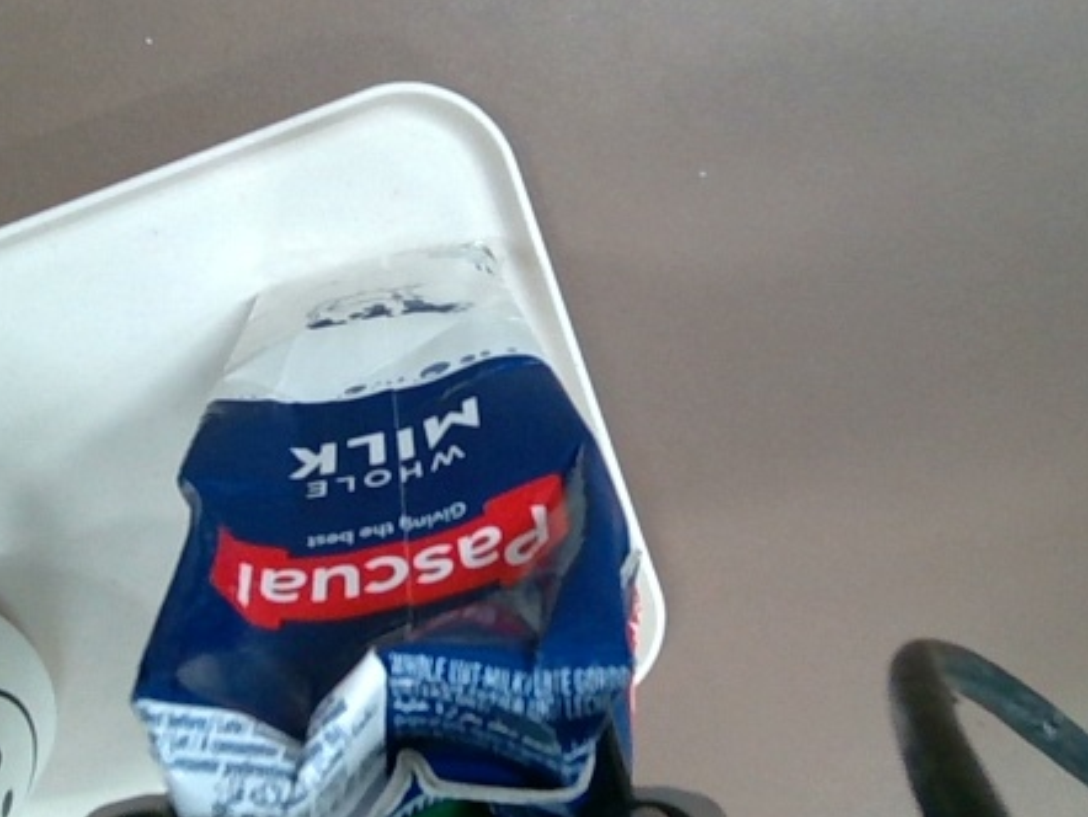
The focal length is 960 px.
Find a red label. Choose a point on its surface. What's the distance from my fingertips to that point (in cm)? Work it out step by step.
Where the fingertips would meet: at (415, 739), depth ≈ 16.4 cm
Red label: at (279, 586), depth ≈ 13.0 cm
Forward = object depth - fingertip depth = 13.0 - 16.4 = -3.4 cm
Right of the fingertips ≈ -1.6 cm
Down from the fingertips ≈ -3.3 cm
Distance = sqrt(forward^2 + right^2 + down^2) = sqrt((-3.4)^2 + (-1.6)^2 + (-3.3)^2) = 5.0 cm
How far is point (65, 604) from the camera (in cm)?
30.0
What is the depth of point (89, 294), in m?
0.281
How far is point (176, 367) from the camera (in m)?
0.290
